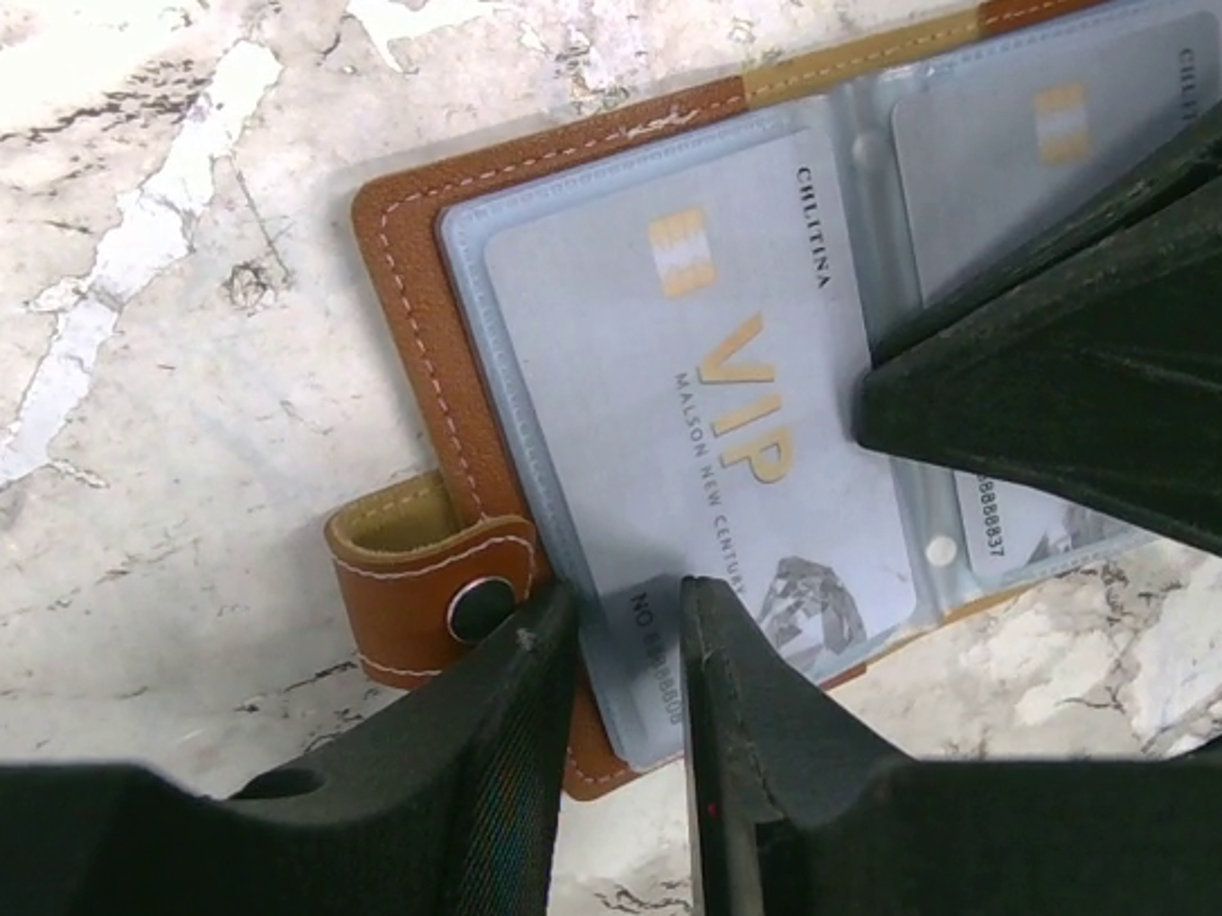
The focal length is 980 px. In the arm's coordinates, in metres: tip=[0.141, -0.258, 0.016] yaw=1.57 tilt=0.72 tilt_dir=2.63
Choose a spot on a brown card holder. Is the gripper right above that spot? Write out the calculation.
Brown card holder: pixel (430, 541)
Spot straight below the gripper: (628, 597)
Error right in the picture ≈ -0.028 m
Error up in the picture ≈ 0.011 m
Picture right, in the arm's axes = (cos(yaw), sin(yaw)) = (cos(1.57), sin(1.57)) = (0.001, 1.000)
Picture up, in the arm's axes = (-sin(yaw), cos(yaw)) = (-1.000, 0.001)
Move = error right * picture right + error up * picture up = -0.028 * (0.001, 1.000) + 0.011 * (-1.000, 0.001) = (-0.011, -0.028) m
New position = tip + move = (0.141, -0.258) + (-0.011, -0.028) = (0.130, -0.286) m
Length of the move = sqrt((-0.011)^2 + (-0.028)^2) = 0.030 m
Lined up (within 0.02 m)? 0.030 >= 0.02, so no
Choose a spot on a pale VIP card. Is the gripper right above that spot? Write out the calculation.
Pale VIP card: pixel (676, 289)
Spot straight below the gripper: (628, 597)
Error right in the picture ≈ 0.007 m
Error up in the picture ≈ 0.046 m
Picture right, in the arm's axes = (cos(yaw), sin(yaw)) = (cos(1.57), sin(1.57)) = (0.001, 1.000)
Picture up, in the arm's axes = (-sin(yaw), cos(yaw)) = (-1.000, 0.001)
Move = error right * picture right + error up * picture up = 0.007 * (0.001, 1.000) + 0.046 * (-1.000, 0.001) = (-0.046, 0.007) m
New position = tip + move = (0.141, -0.258) + (-0.046, 0.007) = (0.095, -0.251) m
Length of the move = sqrt((-0.046)^2 + 0.007^2) = 0.047 m
Lined up (within 0.02 m)? 0.047 >= 0.02, so no
